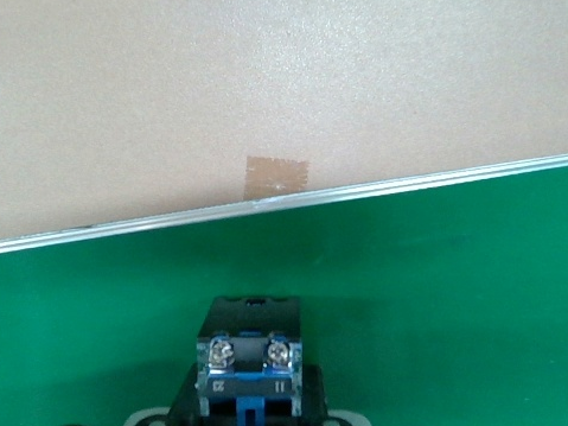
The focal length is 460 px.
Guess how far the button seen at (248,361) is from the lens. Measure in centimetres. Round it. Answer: 13 centimetres
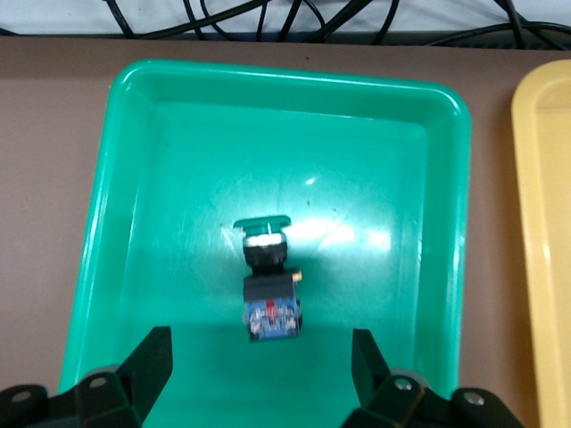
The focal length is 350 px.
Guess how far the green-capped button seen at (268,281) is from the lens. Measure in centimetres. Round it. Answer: 22 centimetres
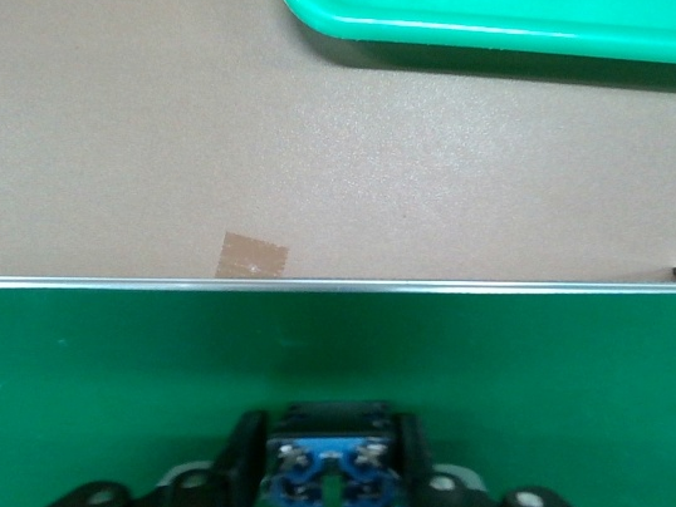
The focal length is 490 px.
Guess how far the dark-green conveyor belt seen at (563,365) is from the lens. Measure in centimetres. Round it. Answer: 15 centimetres
